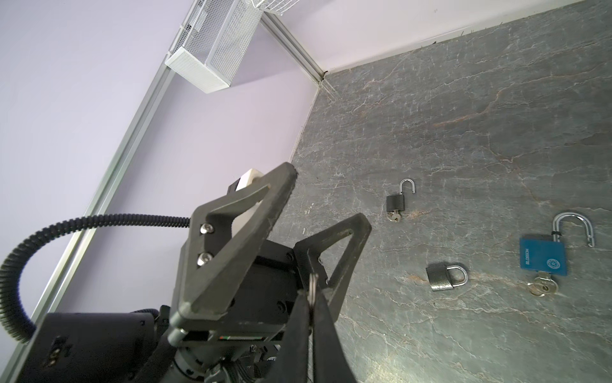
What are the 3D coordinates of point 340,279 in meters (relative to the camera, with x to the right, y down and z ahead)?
(0.022, 0.065, 0.156)

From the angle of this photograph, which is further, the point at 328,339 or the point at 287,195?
the point at 287,195

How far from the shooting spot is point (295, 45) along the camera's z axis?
2.287ft

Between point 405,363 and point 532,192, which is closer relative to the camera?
point 532,192

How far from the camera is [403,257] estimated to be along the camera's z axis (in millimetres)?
372

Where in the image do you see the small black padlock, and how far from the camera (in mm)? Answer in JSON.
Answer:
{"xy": [395, 202], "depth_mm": 405}

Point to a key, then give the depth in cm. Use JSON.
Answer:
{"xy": [542, 286], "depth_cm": 25.3}

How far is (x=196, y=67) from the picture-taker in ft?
1.427

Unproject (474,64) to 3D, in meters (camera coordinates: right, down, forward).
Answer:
(0.309, -0.210, 0.403)

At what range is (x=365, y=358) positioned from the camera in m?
0.359

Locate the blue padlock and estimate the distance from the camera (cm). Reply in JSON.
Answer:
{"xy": [542, 257], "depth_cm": 25.5}

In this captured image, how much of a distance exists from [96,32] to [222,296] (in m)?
0.598

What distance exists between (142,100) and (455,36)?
2.253ft

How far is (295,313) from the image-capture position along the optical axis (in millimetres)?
78

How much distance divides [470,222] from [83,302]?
0.772 meters

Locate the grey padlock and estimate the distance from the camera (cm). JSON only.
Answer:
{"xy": [442, 278], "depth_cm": 31.5}

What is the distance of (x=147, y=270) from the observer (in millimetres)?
531

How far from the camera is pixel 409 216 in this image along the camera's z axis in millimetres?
390

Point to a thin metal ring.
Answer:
(312, 281)

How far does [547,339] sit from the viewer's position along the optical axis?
0.242 meters

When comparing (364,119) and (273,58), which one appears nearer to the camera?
(364,119)

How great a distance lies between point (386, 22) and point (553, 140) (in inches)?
16.17
